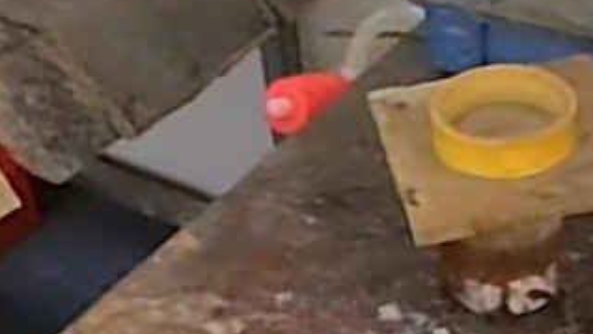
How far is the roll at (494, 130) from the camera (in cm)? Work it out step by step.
Opposite edges: (427, 117), (578, 117)
True size ≈ 9.3 cm
Size in the image = 578 − 427 = 151 px
Focal length ≈ 1170 px
Distance from the camera = focal length × true size ÷ size in the image = 1170 × 9.3 ÷ 151 = 72.1 cm
